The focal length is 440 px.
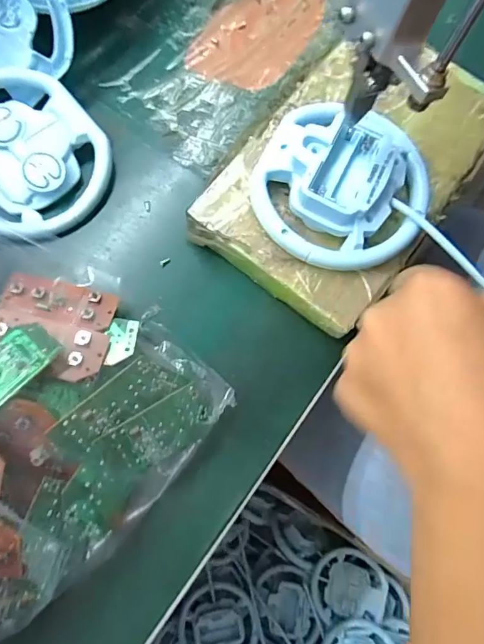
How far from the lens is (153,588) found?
23.7 centimetres

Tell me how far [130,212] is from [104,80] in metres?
0.107

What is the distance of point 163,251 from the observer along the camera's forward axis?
27.9 cm

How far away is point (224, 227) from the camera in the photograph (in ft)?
0.858

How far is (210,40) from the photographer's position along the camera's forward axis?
0.326 m

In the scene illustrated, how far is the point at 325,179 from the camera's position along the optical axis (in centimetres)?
24.7

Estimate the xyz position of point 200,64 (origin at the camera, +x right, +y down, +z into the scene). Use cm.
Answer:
(-3.0, -18.7, 31.9)

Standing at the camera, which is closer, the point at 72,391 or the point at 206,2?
the point at 72,391

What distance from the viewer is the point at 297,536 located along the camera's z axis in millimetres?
664

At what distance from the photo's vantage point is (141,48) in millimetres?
322

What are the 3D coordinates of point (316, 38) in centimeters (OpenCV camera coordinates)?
(5.6, -21.3, 33.2)

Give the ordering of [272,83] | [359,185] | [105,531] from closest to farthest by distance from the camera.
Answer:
1. [105,531]
2. [359,185]
3. [272,83]

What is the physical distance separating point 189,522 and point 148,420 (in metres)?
0.061

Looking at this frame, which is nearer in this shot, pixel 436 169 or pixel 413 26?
pixel 413 26

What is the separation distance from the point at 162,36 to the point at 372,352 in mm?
289

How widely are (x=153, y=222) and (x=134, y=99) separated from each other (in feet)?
0.319

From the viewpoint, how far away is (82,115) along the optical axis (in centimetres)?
28.0

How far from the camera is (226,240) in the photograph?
0.851 feet

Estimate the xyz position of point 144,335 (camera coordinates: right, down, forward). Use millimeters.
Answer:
(-58, 8, 262)

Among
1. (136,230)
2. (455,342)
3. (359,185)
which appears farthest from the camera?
(136,230)

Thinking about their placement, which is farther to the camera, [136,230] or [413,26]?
[136,230]

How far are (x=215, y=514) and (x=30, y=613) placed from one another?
3.73 inches

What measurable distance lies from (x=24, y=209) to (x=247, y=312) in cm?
15.3
